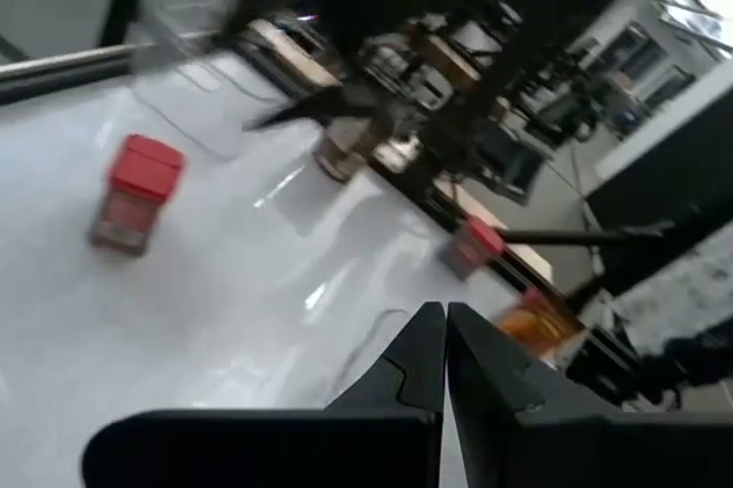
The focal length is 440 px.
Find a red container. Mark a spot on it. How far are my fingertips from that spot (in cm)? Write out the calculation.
Where the fingertips would meet: pixel (448, 324), depth ≈ 11.0 cm
Red container: pixel (149, 163), depth ≈ 35.4 cm
Forward = object depth - fingertip depth = 35.4 - 11.0 = 24.4 cm
Right of the fingertips ≈ -21.9 cm
Down from the fingertips ≈ -8.8 cm
Total distance = √(forward² + right² + down²) = √(24.4² + (-21.9)² + (-8.8)²) = 33.9 cm
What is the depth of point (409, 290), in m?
0.597
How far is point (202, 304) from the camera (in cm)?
40.1
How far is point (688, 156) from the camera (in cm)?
347.4
